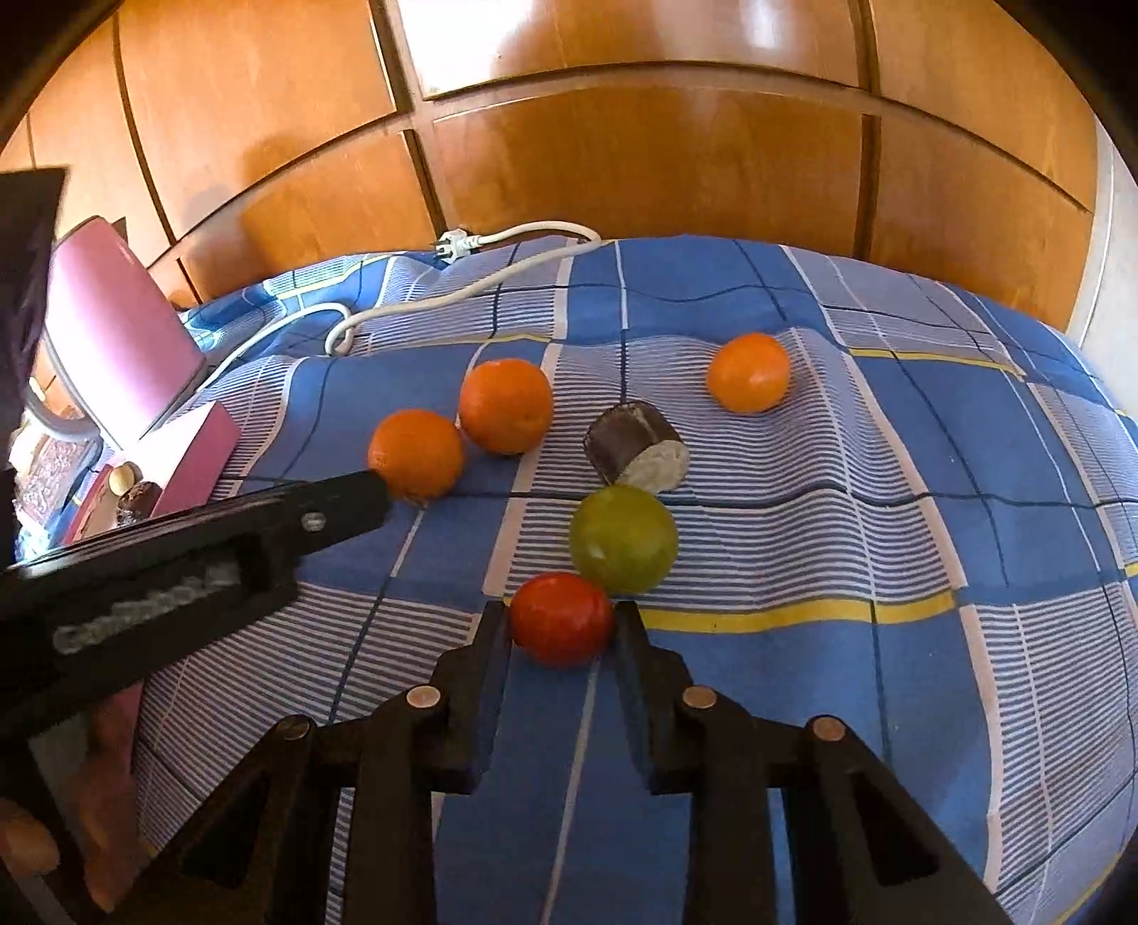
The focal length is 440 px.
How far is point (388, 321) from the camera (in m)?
0.273
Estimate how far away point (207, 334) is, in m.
0.402
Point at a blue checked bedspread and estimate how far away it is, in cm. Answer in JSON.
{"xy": [925, 442], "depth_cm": 14.9}
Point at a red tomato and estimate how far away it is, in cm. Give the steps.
Position in the image: (562, 617)
Endpoints: (510, 620), (614, 620)
Span in the image = 614 − 510 = 104 px
Physical span ≈ 2.7 cm
Depth = focal length × physical span / span in the image = 440 × 2.7 / 104 = 11.4 cm
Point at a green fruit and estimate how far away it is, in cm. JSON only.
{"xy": [624, 539], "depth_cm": 12.0}
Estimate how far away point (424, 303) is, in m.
0.214
